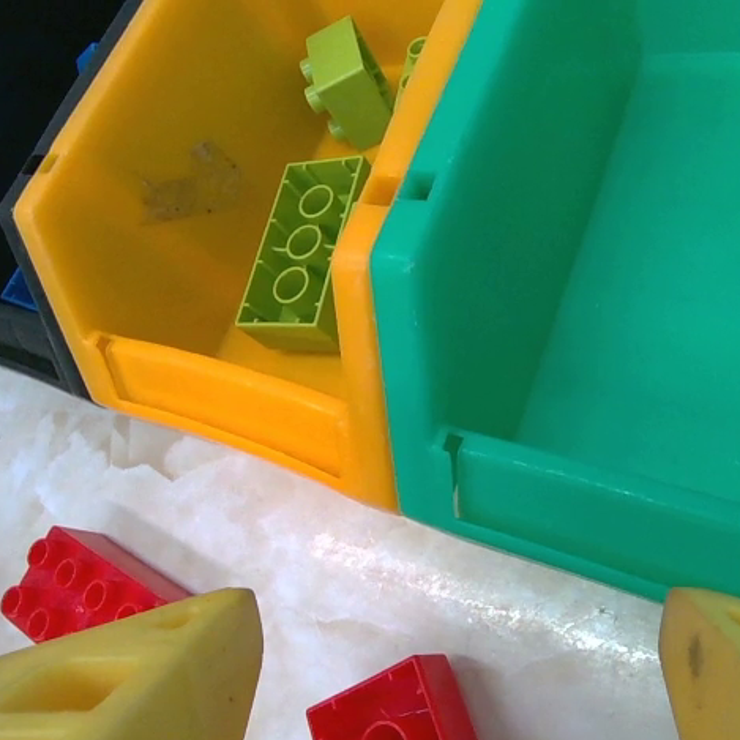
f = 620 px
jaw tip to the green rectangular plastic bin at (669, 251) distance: 5.0 in
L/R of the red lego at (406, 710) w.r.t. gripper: left
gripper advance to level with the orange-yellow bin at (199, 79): 6.1 in
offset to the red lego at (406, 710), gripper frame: left 0.5 in, down 2.3 in, forward 1.1 in
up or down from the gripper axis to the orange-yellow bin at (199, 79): up
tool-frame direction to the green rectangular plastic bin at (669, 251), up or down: up
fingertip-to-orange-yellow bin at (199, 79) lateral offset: left 3.3 in
